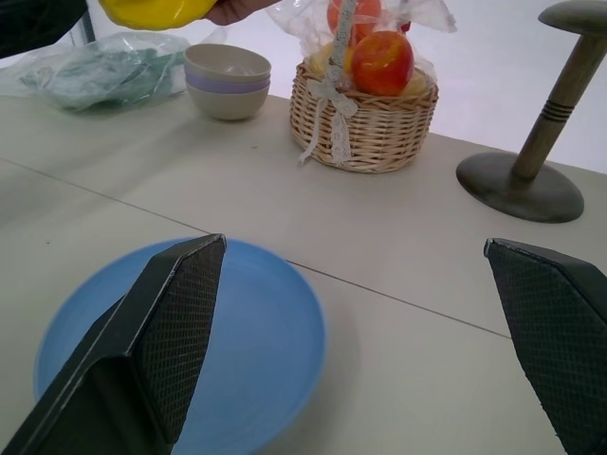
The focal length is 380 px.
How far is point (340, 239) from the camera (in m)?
0.39
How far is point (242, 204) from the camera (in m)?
0.42
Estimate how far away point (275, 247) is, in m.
0.37
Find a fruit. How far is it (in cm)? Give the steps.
Position in the image: (382, 57)
Endpoints: (382, 31), (382, 95)
Size in the image = 95 - 31 = 64 px
Real size ~ 7.3 cm
Depth = focal length * real size / size in the image = 380 * 7.3 / 64 = 43.3 cm
